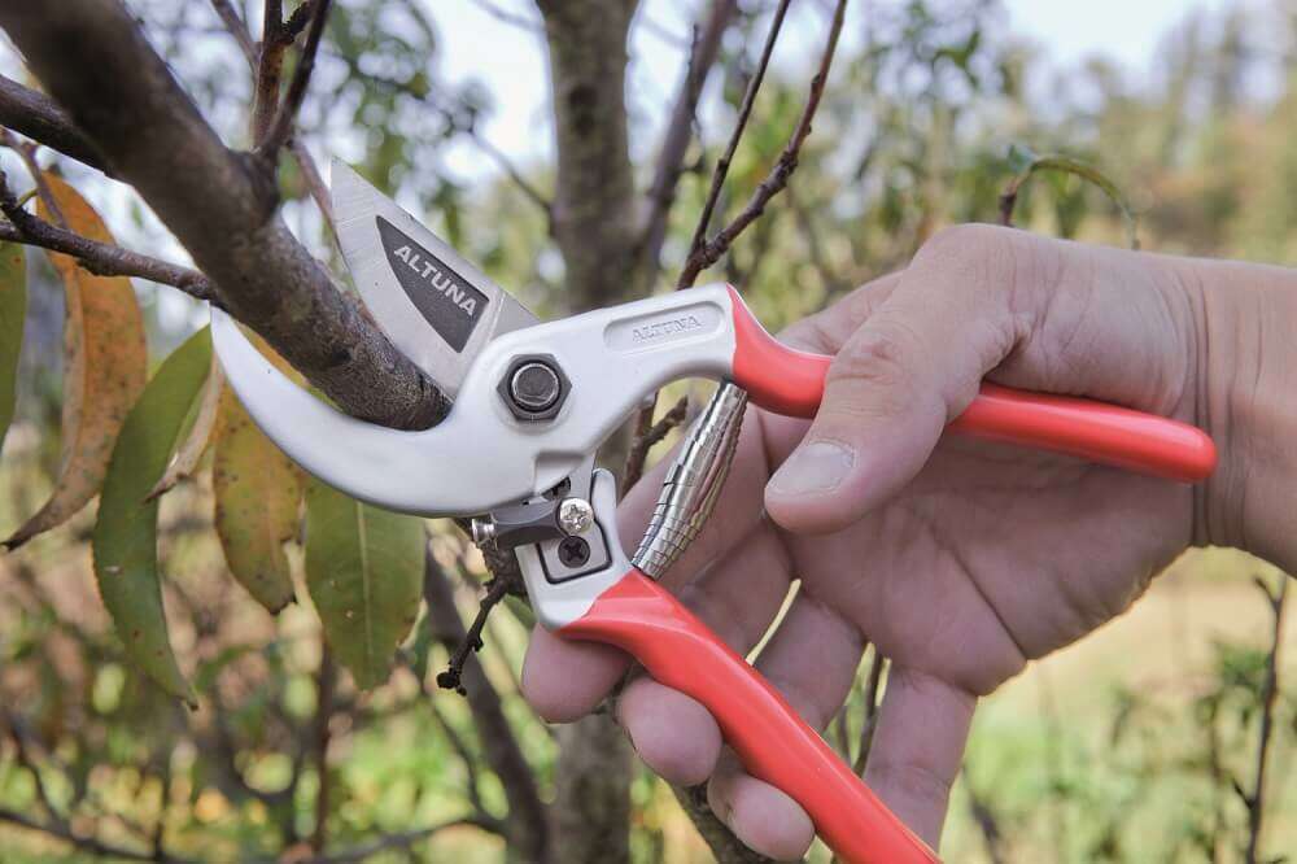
How long is the red plastic grip at [987, 409] in reality (inches)?
Answer: 4.2 in
Can I get the width of the curved steel blade at [418, 282] (inches)?
Answer: 0.8 in
Tell me the distance from the viewpoint to the red plastic grip at [987, 409]. [inches]
Answer: 14.4 in
What's the depth to the green leaf at [140, 514] (inches)?
Answer: 13.7 in
Need depth of the curved steel blade at [418, 282] from the camera. [inches]
Answer: 13.6 in
